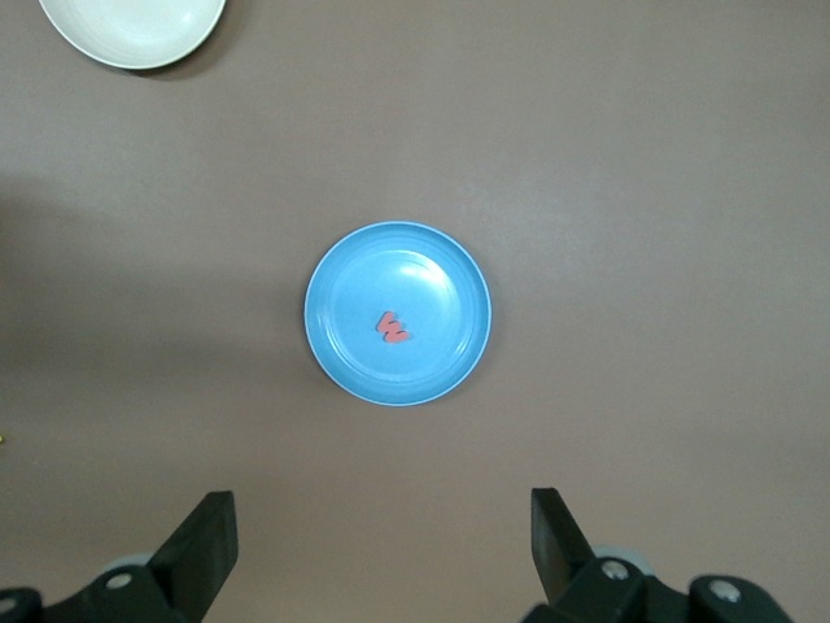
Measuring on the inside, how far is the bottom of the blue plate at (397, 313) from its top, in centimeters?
1.6
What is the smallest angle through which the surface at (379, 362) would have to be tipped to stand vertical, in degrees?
88
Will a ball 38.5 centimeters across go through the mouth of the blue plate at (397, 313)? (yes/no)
no
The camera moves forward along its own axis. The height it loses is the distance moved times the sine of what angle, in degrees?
84
